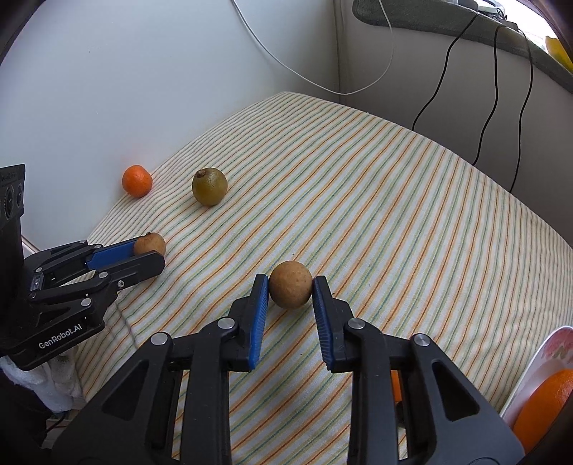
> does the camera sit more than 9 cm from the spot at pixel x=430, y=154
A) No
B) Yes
B)
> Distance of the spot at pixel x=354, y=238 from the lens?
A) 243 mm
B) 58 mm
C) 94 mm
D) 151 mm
D)
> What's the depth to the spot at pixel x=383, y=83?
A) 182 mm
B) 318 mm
B)
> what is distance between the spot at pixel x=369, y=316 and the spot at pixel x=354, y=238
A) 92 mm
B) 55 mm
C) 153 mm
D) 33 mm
B)
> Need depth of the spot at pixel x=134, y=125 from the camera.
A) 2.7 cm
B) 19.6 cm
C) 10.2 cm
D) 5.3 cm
B)
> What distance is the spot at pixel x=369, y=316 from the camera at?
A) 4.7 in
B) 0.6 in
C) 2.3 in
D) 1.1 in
A)
